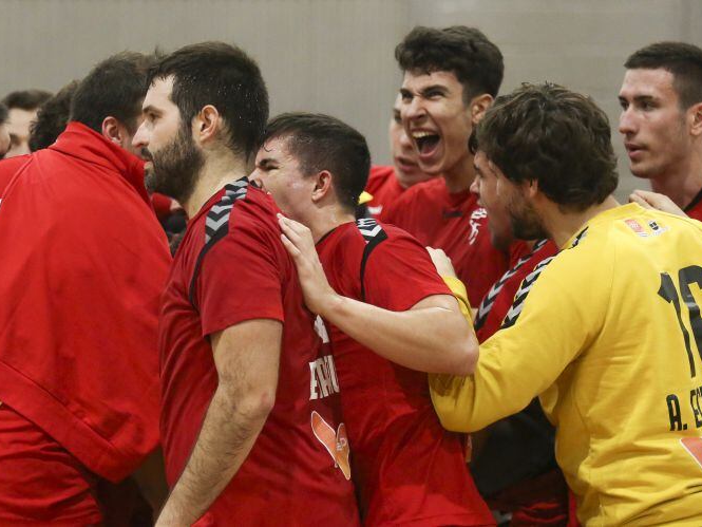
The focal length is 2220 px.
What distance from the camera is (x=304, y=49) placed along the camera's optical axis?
15.4 metres

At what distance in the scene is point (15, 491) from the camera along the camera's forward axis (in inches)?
230

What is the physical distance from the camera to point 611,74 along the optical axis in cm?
1442

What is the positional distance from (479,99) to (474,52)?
0.19 metres

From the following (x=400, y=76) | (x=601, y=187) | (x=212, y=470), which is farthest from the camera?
(x=400, y=76)

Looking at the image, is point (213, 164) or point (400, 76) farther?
point (400, 76)

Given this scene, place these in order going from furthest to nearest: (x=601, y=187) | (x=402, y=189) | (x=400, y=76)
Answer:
1. (x=400, y=76)
2. (x=402, y=189)
3. (x=601, y=187)

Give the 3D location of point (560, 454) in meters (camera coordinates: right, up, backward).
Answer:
(0.56, -0.51, -5.91)

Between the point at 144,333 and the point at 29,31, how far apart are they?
32.2ft

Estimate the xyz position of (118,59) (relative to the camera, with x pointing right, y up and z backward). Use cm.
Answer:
(-73, 64, -696)

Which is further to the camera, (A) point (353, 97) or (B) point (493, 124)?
(A) point (353, 97)

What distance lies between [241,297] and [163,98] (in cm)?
103

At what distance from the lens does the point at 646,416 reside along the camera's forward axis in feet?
18.0

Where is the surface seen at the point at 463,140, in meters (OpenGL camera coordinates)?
(0.44, 0.48, -8.67)

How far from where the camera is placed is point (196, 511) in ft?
16.7

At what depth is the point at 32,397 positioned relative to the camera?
5.91 m

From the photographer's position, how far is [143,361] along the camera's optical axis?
20.0ft

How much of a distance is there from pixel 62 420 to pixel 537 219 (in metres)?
1.41

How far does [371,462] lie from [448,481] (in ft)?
0.73

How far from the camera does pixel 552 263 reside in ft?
18.7

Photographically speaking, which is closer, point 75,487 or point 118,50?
point 75,487

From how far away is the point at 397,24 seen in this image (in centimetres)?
1515

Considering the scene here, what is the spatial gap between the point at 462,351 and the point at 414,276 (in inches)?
10.9
